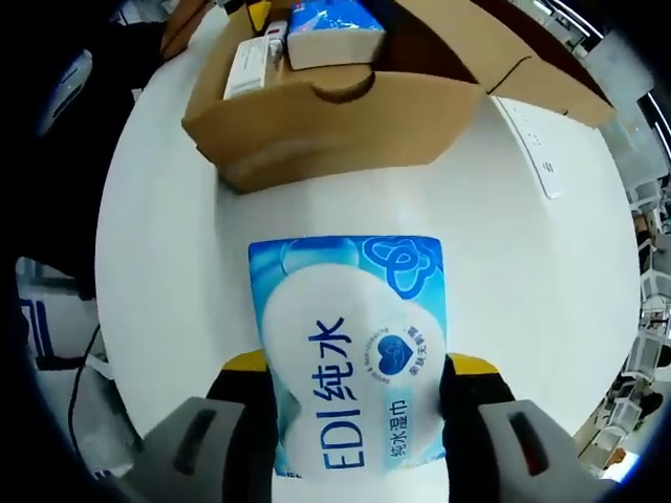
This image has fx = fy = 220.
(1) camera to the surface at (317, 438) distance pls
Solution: 2.9 in
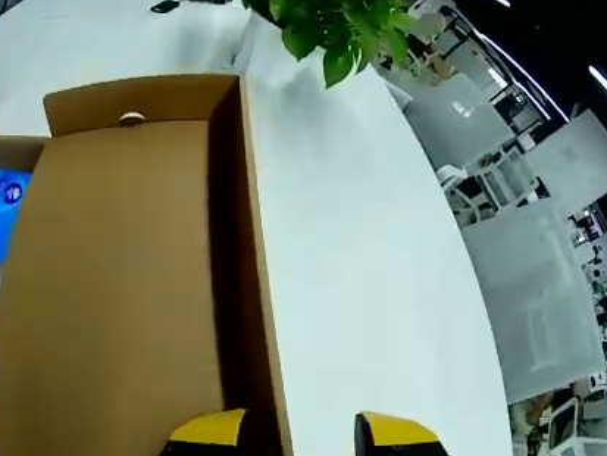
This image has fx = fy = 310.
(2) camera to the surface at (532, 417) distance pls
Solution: 72.9 in
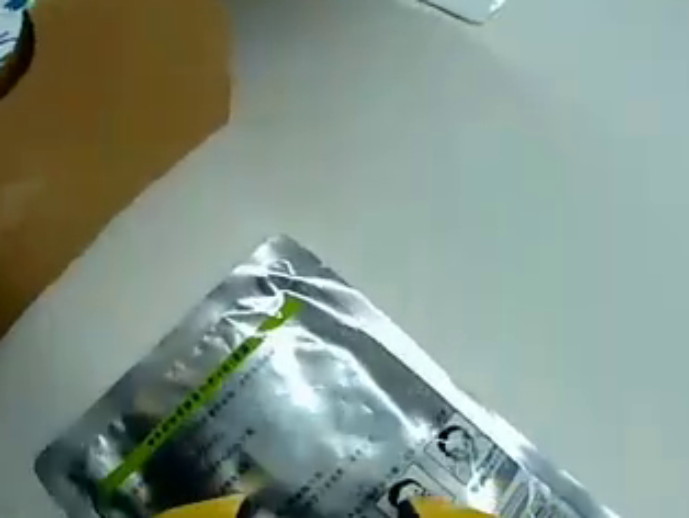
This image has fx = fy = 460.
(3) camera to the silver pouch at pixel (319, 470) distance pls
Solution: 5.0 in
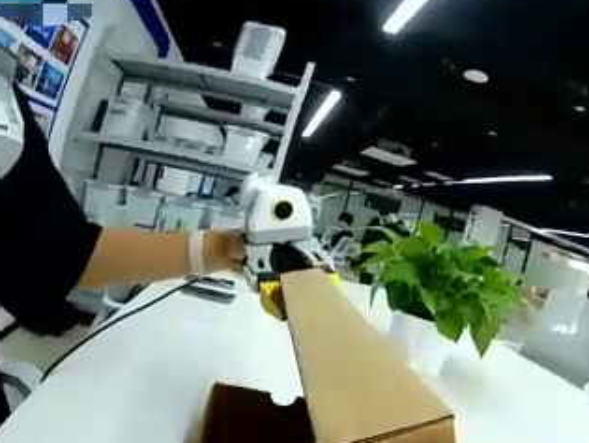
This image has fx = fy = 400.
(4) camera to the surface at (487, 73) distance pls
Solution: 120.1 in
